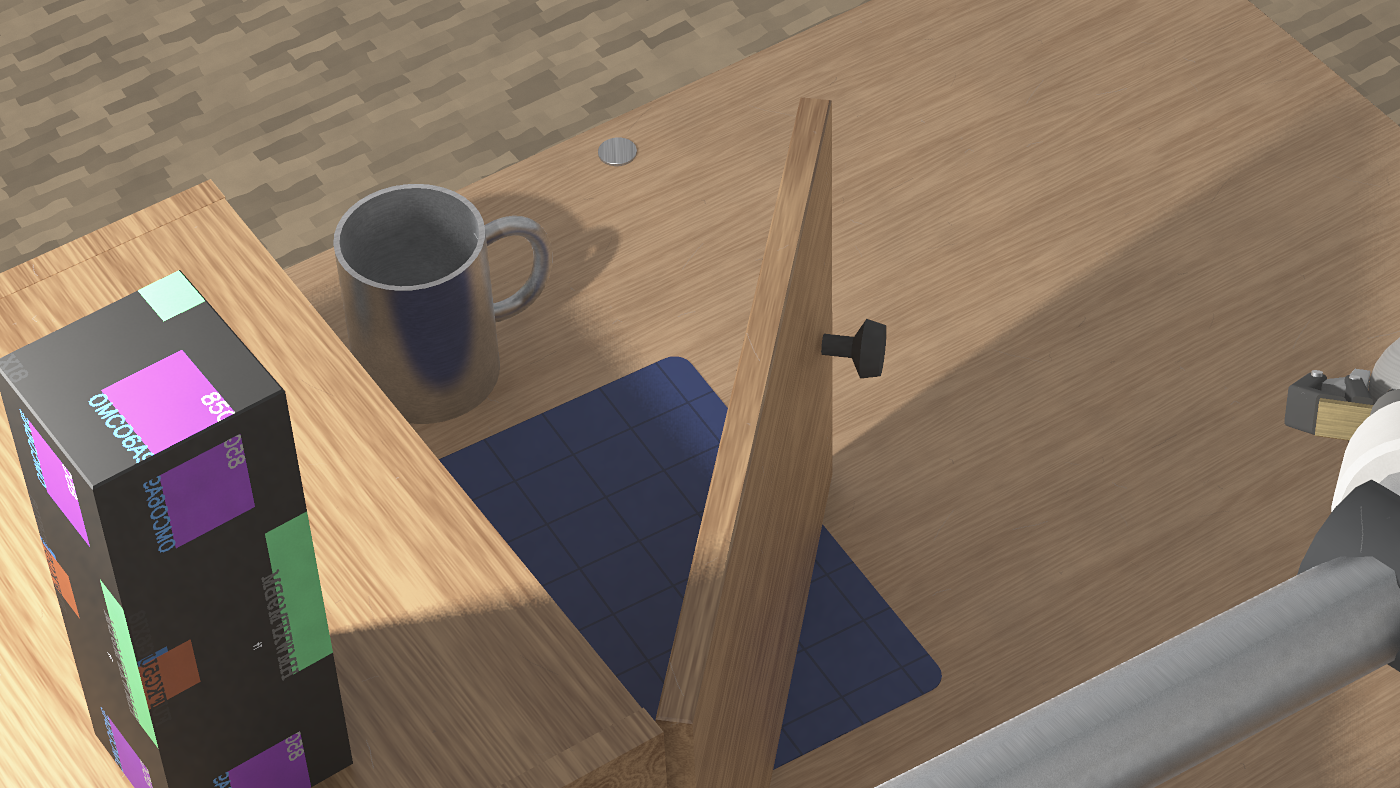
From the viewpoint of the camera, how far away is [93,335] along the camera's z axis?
1070mm

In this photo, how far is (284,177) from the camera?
9.337 ft

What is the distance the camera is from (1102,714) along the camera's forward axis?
1.029 m

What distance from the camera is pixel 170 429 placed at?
1041mm

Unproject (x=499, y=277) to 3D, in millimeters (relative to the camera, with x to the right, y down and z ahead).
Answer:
(-106, -61, 1727)

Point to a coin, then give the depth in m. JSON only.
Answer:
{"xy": [617, 151], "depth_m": 1.787}

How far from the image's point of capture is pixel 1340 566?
1.091 metres

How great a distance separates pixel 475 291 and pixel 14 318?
307 millimetres

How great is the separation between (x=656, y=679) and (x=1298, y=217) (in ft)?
1.488

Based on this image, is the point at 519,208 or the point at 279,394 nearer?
the point at 279,394

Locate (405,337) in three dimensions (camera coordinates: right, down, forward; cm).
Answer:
(-14.5, -2.8, 161.1)

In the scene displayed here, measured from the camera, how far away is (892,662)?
1544 millimetres

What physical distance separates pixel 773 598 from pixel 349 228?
336 millimetres

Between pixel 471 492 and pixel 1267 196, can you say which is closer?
pixel 471 492

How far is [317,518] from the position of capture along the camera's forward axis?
1282mm

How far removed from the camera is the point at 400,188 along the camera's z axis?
1.635 m

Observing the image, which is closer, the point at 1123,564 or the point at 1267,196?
the point at 1123,564

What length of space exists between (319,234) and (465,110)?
0.193m
